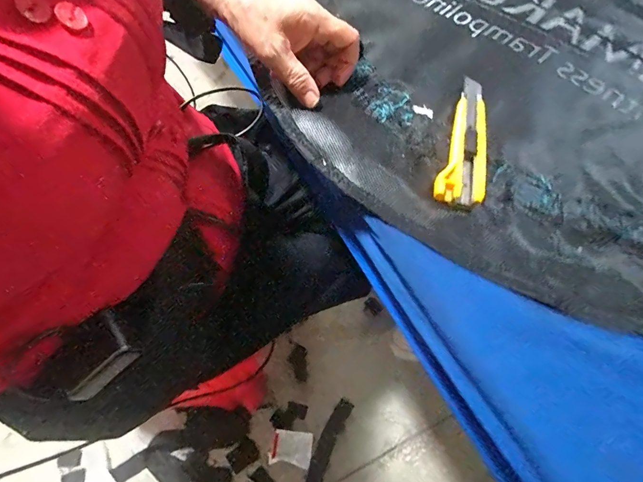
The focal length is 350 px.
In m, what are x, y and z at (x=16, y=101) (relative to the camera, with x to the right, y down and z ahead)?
(-0.128, -0.058, 0.144)

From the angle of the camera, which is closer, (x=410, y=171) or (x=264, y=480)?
(x=410, y=171)

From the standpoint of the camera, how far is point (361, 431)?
0.879 meters

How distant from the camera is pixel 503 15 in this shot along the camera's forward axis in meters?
0.443

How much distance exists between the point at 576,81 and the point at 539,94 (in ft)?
0.128

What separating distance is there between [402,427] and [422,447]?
64 mm

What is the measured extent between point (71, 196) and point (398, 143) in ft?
0.948

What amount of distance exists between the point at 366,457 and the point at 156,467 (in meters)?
0.492

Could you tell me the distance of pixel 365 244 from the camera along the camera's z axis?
0.357 metres

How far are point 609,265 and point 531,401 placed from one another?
0.134 metres

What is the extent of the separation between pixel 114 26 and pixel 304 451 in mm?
913

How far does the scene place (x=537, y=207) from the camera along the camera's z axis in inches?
12.68

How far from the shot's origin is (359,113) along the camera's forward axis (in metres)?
0.367

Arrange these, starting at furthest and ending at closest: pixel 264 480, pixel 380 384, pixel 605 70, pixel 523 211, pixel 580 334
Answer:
pixel 380 384 > pixel 264 480 > pixel 605 70 > pixel 523 211 > pixel 580 334

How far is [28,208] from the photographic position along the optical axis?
25.3 cm

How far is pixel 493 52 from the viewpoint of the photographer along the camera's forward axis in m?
0.429

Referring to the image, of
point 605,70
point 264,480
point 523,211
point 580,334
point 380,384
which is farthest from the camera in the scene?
point 380,384

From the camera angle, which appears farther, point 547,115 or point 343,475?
point 343,475

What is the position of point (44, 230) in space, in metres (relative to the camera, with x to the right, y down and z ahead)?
(-0.211, -0.008, 0.263)

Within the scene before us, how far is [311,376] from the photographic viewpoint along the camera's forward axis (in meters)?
0.940

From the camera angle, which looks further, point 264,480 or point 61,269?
point 264,480

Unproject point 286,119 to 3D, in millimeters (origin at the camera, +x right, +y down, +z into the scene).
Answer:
(-36, -124, 358)

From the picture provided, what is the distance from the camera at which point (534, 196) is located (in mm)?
326
